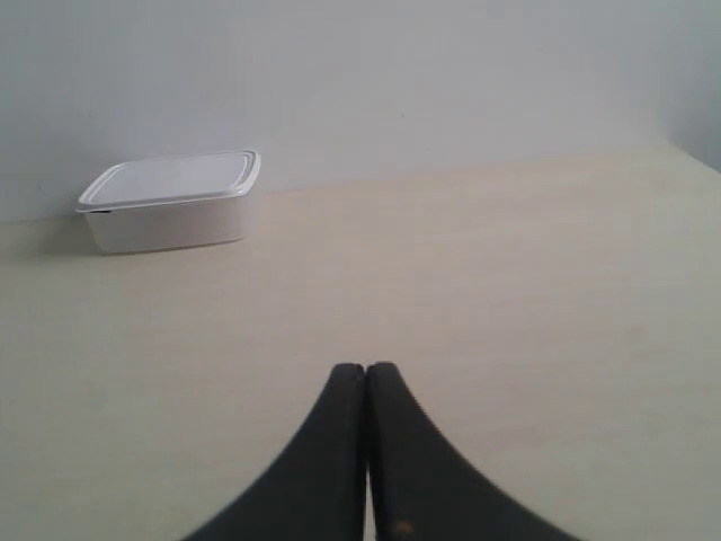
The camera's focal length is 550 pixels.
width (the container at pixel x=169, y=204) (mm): 183
